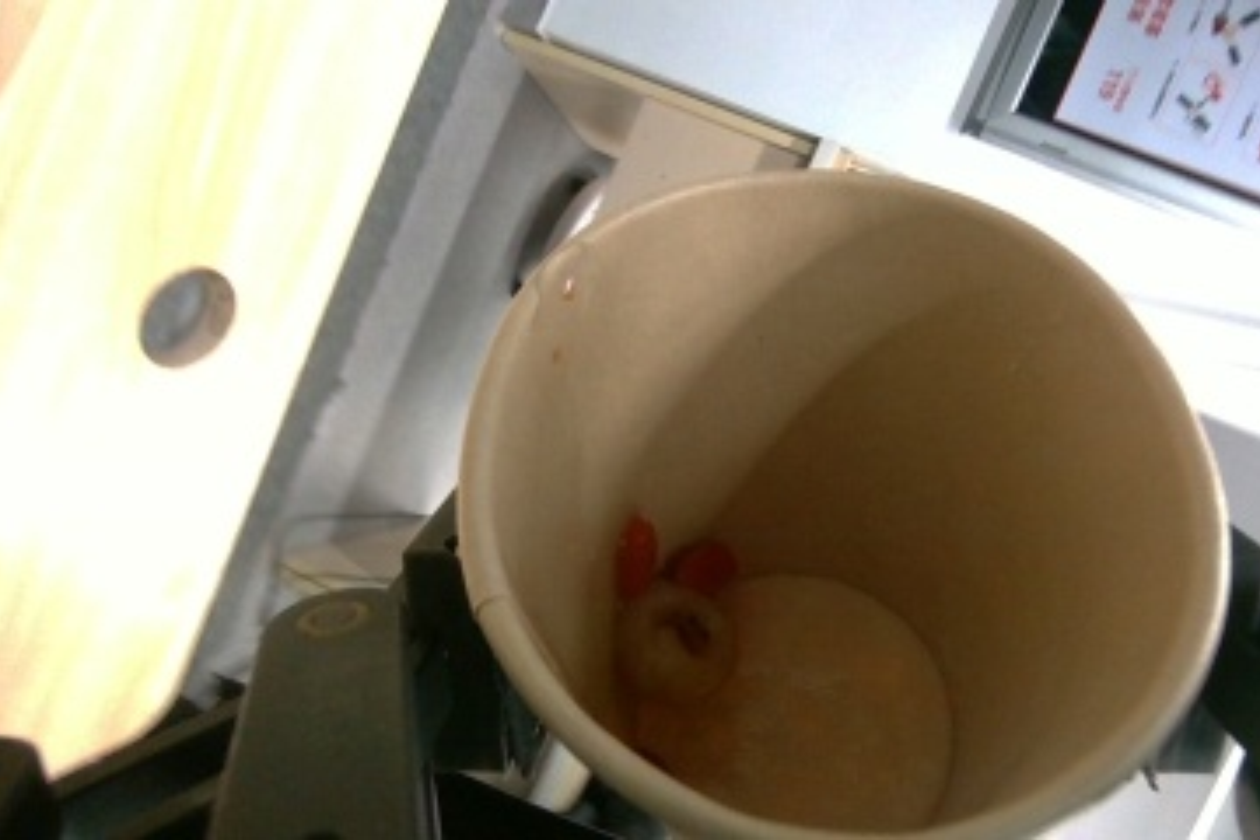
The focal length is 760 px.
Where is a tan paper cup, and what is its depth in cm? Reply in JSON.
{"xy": [820, 369], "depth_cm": 13.3}
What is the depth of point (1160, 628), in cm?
7.2
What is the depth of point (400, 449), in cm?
176.0
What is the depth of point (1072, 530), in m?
0.094
